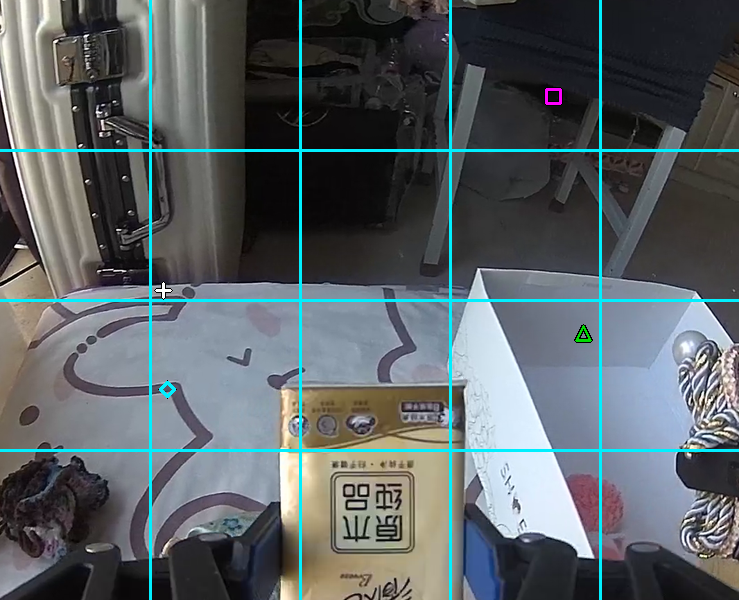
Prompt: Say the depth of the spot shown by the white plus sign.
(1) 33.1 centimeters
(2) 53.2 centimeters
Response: 2

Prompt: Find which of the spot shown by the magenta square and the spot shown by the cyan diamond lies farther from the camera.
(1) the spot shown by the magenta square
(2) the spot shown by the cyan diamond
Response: 1

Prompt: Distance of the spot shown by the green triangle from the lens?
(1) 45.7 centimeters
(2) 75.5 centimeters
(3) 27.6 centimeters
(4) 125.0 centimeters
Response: 1

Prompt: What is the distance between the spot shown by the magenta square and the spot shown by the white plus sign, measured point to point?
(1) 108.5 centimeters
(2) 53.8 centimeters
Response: 1

